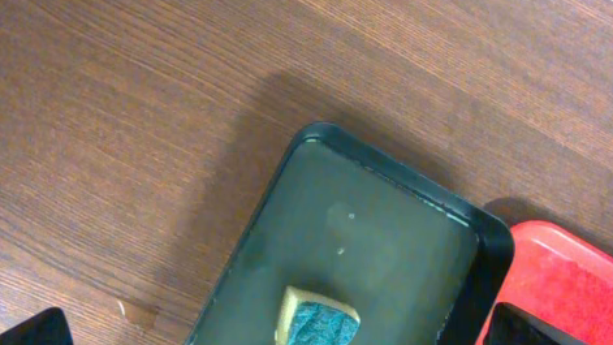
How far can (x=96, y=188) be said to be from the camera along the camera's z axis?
0.302 metres

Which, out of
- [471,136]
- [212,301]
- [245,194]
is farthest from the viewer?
[471,136]

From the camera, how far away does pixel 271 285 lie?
318 mm

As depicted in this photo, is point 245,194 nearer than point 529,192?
Yes

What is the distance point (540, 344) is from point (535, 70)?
368 mm

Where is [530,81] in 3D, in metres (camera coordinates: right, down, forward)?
(0.197, -0.080, 0.384)

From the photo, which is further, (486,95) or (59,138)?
(486,95)

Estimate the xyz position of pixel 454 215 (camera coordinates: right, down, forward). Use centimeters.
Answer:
(12.0, 3.5, 35.0)

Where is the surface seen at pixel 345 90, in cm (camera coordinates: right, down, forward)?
(3.1, -6.7, 34.8)

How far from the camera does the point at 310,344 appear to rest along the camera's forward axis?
292mm

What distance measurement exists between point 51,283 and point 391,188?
0.868ft

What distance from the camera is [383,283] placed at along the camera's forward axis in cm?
33.7

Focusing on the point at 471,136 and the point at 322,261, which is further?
the point at 471,136

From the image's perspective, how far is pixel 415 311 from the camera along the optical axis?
340 millimetres

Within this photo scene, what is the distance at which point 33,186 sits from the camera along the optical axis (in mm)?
293

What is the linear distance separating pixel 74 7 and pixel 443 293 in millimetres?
364

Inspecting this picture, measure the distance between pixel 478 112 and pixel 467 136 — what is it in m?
0.023

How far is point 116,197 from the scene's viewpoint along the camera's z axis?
30.4 cm

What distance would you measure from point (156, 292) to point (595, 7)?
45.9 centimetres

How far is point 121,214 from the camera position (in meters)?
0.304

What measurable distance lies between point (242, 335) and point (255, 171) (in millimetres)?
124

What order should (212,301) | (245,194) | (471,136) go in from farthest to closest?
(471,136) > (245,194) > (212,301)

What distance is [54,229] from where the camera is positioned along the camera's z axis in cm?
29.3
